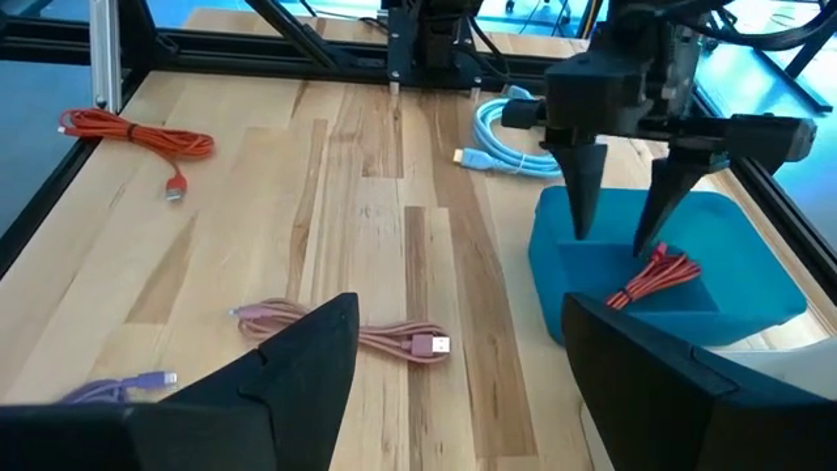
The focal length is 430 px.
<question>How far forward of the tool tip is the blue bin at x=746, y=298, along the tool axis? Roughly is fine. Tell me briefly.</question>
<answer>22cm.</answer>
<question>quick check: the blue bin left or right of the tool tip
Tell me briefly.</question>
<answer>Right for the blue bin.</answer>
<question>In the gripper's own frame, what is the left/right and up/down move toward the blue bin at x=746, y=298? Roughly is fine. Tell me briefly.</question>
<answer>It's 26cm right and 12cm down in the gripper's frame.</answer>
